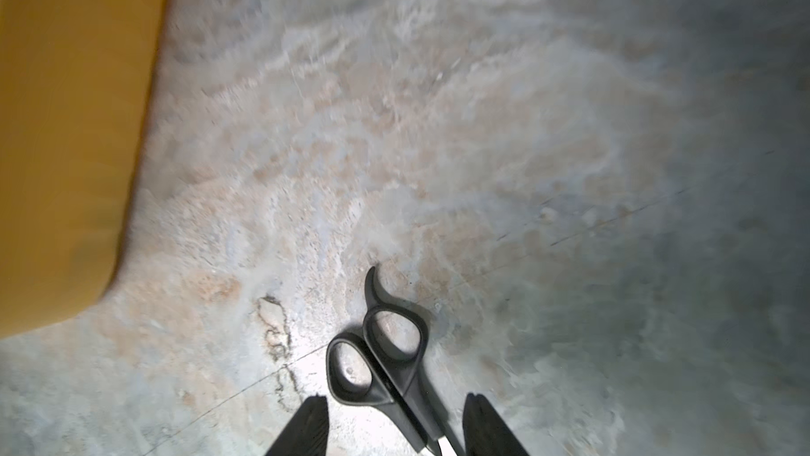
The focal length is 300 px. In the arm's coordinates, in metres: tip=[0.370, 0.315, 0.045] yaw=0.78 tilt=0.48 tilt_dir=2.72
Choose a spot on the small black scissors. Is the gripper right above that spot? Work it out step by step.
Small black scissors: pixel (380, 361)
Going straight down, the gripper lands at: (407, 357)
Error right in the image ≈ -0.012 m
Error up in the image ≈ -0.002 m
Image right, in the arm's axes = (cos(yaw), sin(yaw)) = (cos(0.78), sin(0.78)) = (0.711, 0.703)
Image up, in the arm's axes = (-sin(yaw), cos(yaw)) = (-0.703, 0.711)
Move = error right × image right + error up × image up = -0.012 × (0.711, 0.703) + (-0.002) × (-0.703, 0.711) = (-0.007, -0.010) m
Target = tip + move = (0.370, 0.315) + (-0.007, -0.010) = (0.363, 0.305) m
Length of the move = √((-0.007)² + (-0.010)²) = 0.012 m
Lined up (within 0.02 m)? 0.012 < 0.02, so yes
